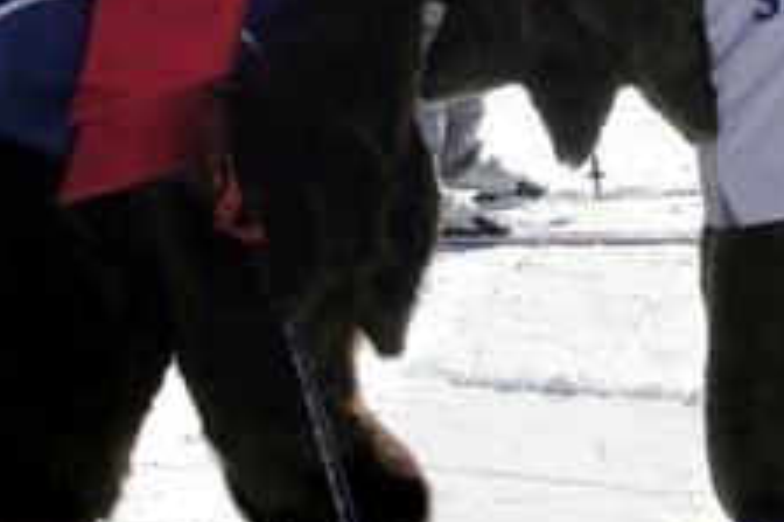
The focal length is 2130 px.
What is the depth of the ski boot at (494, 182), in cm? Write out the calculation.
Edges: (442, 172), (547, 186)
Physical size ≈ 27.1 cm
Size in the image = √((547 − 442)² + (186 − 172)²) = 106 px
Depth = focal length × physical size ÷ size in the image = 2130 × 27.1 ÷ 106 = 544.6 cm
